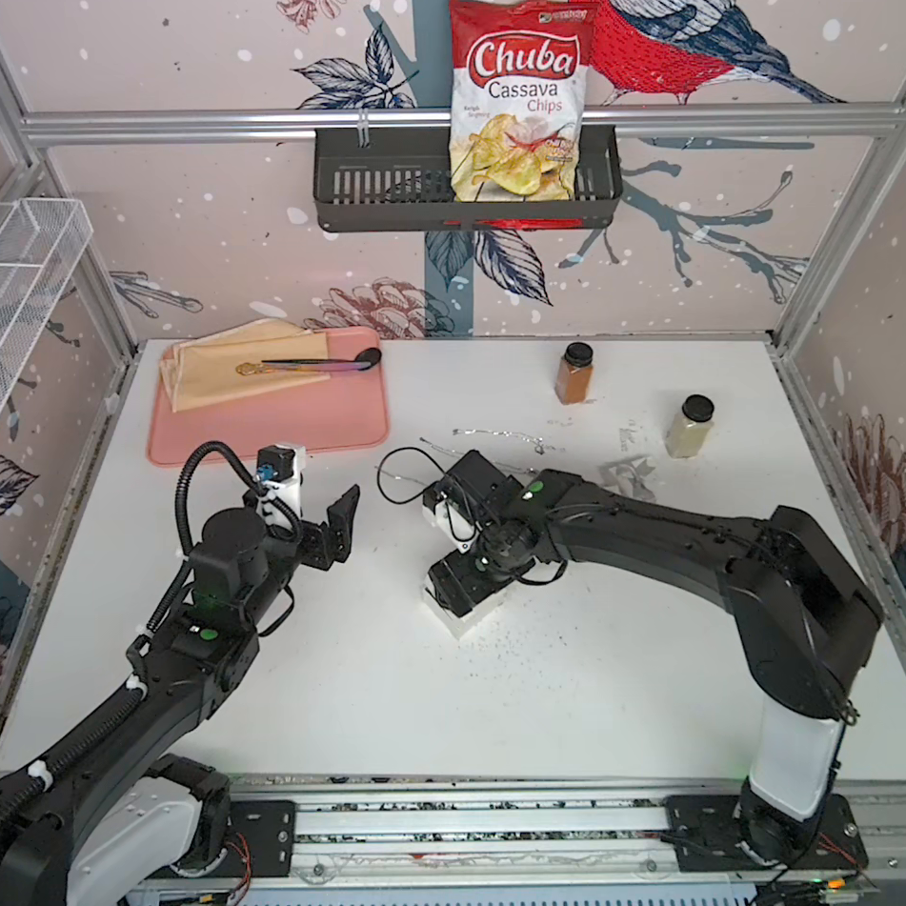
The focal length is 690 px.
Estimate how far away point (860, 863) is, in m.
0.723
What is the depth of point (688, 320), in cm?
124.6
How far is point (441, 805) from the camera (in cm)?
77.9
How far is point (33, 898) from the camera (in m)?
0.398
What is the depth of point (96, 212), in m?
1.069
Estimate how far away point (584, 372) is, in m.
1.079
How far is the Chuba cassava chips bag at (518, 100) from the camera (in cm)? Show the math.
Edge pixels: (452, 100), (583, 100)
True span ≈ 16.4 cm
Apparent span = 583 - 452 = 131 px
Distance = focal length · true span / apparent span = 690 · 16.4 / 131 = 86.4 cm
